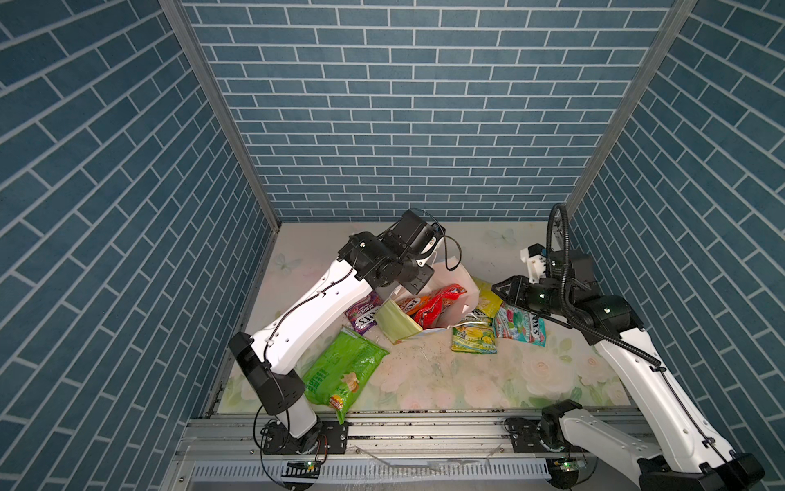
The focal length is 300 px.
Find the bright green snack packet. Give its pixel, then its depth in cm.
(344, 370), 82.5 cm
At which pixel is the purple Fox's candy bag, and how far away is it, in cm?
(362, 316), 94.3 cm
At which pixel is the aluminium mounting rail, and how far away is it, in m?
(380, 453), 0.738 m
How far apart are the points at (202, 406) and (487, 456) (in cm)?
77.4
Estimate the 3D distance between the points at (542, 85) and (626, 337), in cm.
72.5
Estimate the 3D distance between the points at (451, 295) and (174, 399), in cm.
73.0
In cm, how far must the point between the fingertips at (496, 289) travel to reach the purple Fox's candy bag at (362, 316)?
43.2
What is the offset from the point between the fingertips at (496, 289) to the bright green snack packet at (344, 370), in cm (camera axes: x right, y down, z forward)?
-39.1, 23.6, 9.6
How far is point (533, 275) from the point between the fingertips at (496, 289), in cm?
10.5
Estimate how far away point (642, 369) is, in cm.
43.7
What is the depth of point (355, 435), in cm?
76.4
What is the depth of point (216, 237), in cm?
88.4
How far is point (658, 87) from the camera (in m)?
0.81
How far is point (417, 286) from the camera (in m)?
0.62
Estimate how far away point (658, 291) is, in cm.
79.8
